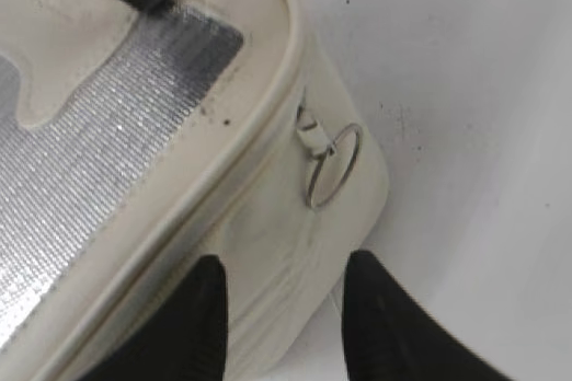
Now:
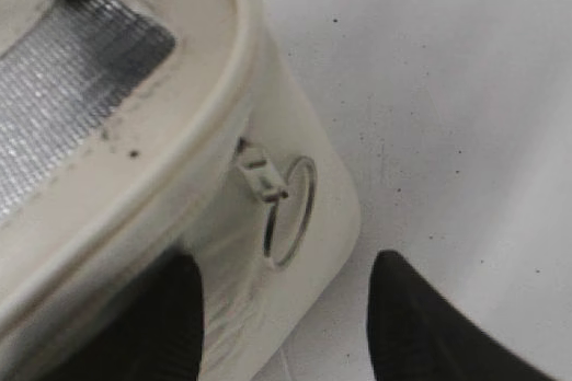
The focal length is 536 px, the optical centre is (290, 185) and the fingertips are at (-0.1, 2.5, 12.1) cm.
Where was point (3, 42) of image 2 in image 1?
[105, 49]
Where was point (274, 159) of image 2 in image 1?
[323, 123]
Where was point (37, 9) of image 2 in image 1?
[128, 21]
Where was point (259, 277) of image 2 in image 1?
[313, 225]
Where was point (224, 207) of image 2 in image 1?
[287, 162]
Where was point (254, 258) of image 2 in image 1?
[308, 209]
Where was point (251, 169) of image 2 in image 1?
[305, 131]
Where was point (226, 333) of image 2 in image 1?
[291, 273]
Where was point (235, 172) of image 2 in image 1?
[294, 133]
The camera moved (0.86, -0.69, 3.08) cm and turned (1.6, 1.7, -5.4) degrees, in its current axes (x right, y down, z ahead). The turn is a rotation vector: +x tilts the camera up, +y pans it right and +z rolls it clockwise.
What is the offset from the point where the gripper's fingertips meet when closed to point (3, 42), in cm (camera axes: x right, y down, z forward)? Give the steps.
In image 1: (105, 49)
Lens distortion: small
With the camera's turn undone = (105, 49) rotated by (-1.6, -1.7, 5.4) degrees = (101, 46)
Shift in x = 101 - 3 = 98 px
Pixels from centre = 101 - 290 = -189 px
Depth = (focal length * move right - pixels from centre * move ahead) / shift = (536 * 0.86 - (-189) * 3.08) / 98 = (460.96 - (-582.12)) / 98 = 1043.08 / 98 = 10.6 cm
Right of the camera = (x - centre x) * depth / focal length = (3 - 290) * 10.6 / 536 = -5.7 cm
Down from the camera = (y - centre y) * depth / focal length = (42 - 185) * 10.6 / 536 = -2.8 cm
From the fingertips = (right, down, depth) - fingertips = (-5.7, -2.8, 10.6) - (-0.1, 2.5, 12.1) = (-5.6, -5.3, -1.5) cm
Would the fingertips close on that exact spot? no
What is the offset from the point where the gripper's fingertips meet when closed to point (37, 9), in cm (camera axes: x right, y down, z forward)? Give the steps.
In image 1: (128, 21)
Lens distortion: small
With the camera's turn undone = (128, 21) rotated by (-1.6, -1.7, 5.4) degrees = (128, 21)
Shift in x = 128 - 37 = 91 px
Pixels from centre = 128 - 290 = -162 px
Depth = (focal length * move right - pixels from centre * move ahead) / shift = (536 * 0.86 - (-162) * 3.08) / 91 = (460.96 - (-498.96)) / 91 = 959.92 / 91 = 10.5 cm
Right of the camera = (x - centre x) * depth / focal length = (37 - 290) * 10.5 / 536 = -5.0 cm
Down from the camera = (y - centre y) * depth / focal length = (9 - 185) * 10.5 / 536 = -3.4 cm
From the fingertips = (right, down, depth) - fingertips = (-5.0, -3.4, 10.5) - (-0.1, 2.5, 12.1) = (-4.9, -5.9, -1.6) cm
Would the fingertips close on that exact spot? no
